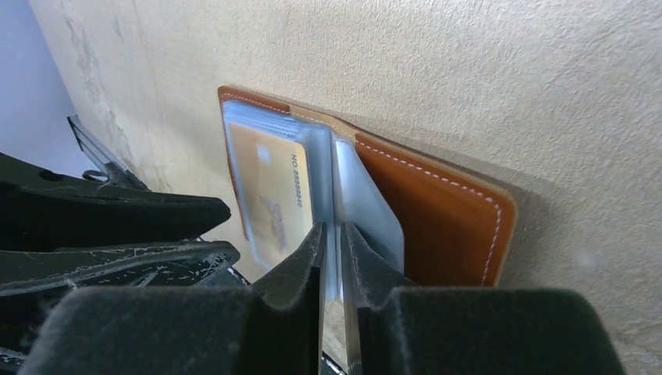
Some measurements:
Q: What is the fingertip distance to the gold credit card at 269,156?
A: 0.042 meters
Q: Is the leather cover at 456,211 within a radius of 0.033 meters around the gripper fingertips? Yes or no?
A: no
